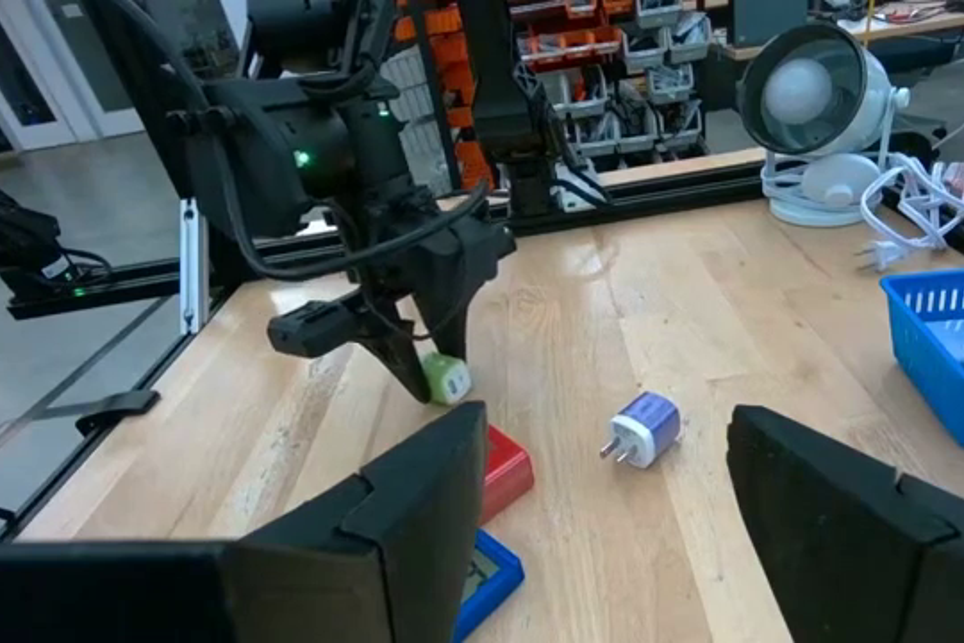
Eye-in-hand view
Is the gripper going to be short of the purple-and-white plug even after moving 10 cm in the direction it points? yes
To aim at the purple-and-white plug, must I shift up or down in what my camera sees? down
Please say if the purple-and-white plug is on the left or right of the tool. right
